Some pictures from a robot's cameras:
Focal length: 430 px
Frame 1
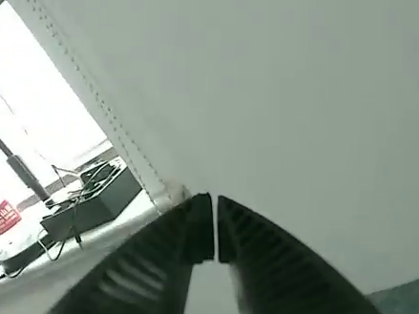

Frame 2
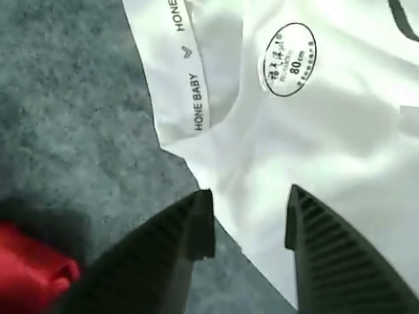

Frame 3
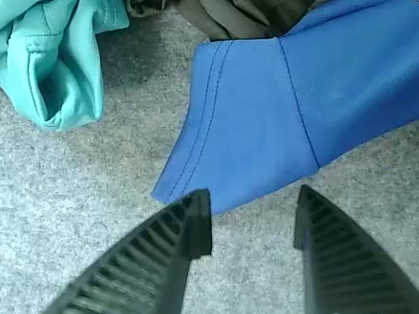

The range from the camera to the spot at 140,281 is 9.4 centimetres.
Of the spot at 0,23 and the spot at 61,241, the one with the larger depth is the spot at 61,241.
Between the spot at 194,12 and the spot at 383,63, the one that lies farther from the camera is the spot at 194,12.
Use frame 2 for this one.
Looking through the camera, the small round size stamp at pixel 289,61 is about 18.8 centimetres away.
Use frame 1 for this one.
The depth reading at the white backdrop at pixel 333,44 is 48.1 centimetres.
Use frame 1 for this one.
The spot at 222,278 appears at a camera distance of 72.8 centimetres.
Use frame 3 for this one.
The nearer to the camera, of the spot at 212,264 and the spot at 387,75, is the spot at 387,75.
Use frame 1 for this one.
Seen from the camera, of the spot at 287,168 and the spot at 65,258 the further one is the spot at 65,258.
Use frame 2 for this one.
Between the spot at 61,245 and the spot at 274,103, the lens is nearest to the spot at 274,103.
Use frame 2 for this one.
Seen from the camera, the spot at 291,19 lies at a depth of 18.0 centimetres.
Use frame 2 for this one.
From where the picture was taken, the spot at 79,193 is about 22.4 centimetres away.
